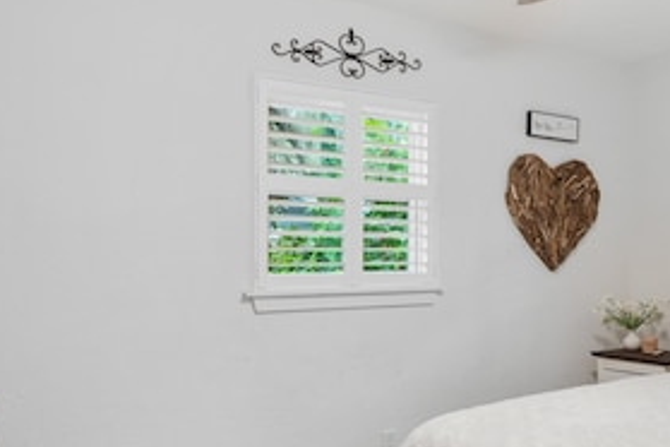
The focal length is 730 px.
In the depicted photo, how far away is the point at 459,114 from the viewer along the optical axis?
3680 mm

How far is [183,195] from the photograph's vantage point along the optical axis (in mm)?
3063

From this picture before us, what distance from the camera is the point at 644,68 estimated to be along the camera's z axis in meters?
4.13

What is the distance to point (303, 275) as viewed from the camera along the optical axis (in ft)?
10.8

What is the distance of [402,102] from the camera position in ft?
11.6

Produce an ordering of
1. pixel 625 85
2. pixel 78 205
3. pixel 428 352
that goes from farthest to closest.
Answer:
pixel 625 85 → pixel 428 352 → pixel 78 205

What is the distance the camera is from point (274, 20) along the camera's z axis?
3263 mm

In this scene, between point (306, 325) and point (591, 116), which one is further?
point (591, 116)

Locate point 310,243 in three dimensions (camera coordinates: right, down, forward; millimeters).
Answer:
(-86, 92, 3308)

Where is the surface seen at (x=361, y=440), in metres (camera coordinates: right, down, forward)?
(0.14, 1.00, 3.36)

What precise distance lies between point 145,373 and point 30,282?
1.73 feet

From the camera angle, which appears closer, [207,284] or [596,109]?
[207,284]

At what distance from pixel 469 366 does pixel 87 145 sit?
200 cm

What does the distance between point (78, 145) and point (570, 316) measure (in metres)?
2.60

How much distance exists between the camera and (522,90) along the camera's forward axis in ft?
12.7

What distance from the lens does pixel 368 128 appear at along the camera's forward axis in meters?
3.46

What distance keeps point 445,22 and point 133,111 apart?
5.13 feet

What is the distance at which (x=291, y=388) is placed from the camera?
3230 millimetres

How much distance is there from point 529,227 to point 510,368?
2.51 feet

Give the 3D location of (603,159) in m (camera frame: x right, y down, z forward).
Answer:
(1.59, -0.38, 4.10)

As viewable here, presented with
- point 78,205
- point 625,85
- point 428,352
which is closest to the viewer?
point 78,205

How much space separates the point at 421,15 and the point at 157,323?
1.86 meters
